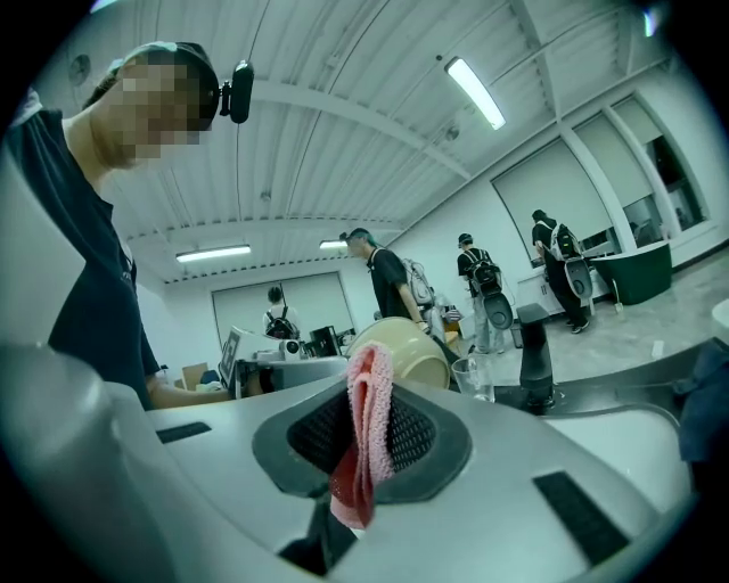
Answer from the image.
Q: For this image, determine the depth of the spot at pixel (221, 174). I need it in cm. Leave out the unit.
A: 135.3
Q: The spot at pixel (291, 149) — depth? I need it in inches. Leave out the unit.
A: 57.9
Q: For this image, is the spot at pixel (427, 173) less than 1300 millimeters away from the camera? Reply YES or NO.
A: NO
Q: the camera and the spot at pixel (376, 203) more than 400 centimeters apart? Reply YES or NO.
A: NO
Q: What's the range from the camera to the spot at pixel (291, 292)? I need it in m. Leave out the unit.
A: 4.367
